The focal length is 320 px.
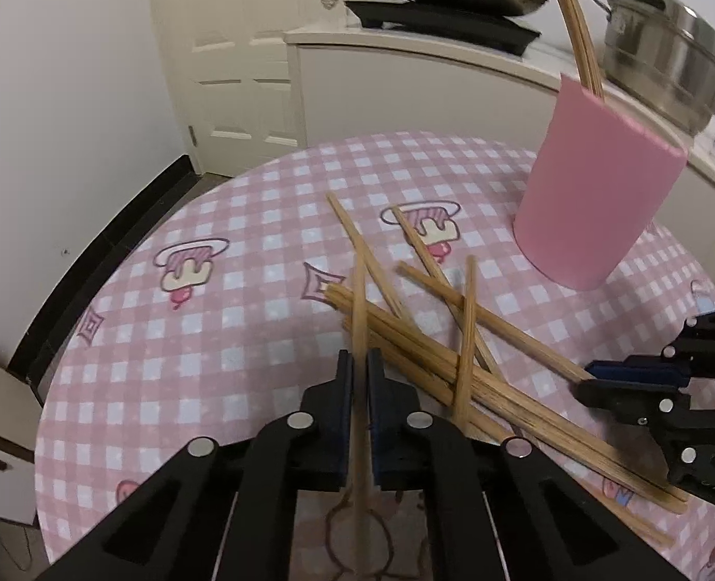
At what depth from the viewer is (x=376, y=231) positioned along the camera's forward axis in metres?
0.19

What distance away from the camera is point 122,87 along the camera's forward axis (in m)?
0.85

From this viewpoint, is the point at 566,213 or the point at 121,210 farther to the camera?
the point at 121,210

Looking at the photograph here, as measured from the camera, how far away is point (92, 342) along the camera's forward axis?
0.14m

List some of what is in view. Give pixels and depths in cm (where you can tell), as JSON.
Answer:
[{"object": "pink holder", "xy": [595, 192], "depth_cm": 11.8}, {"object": "white counter", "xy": [409, 63], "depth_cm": 32.9}, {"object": "steel pot", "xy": [668, 46]}]

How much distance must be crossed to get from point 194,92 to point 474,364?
57.83 inches

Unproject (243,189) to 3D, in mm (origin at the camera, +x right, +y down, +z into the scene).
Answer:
(-85, -75, 219)

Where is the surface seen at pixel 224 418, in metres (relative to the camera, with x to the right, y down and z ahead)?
(-0.059, 0.058, 0.126)

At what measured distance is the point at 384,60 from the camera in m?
0.34

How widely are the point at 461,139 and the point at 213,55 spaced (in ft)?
3.81

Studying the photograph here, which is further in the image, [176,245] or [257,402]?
[176,245]

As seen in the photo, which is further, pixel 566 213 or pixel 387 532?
pixel 566 213

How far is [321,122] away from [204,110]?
103.5cm

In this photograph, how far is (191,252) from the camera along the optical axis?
0.18m

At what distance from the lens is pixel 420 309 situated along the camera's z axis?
0.16m

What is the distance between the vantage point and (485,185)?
0.22 meters

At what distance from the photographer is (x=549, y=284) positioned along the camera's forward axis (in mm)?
168

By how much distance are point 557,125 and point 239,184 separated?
0.710 feet
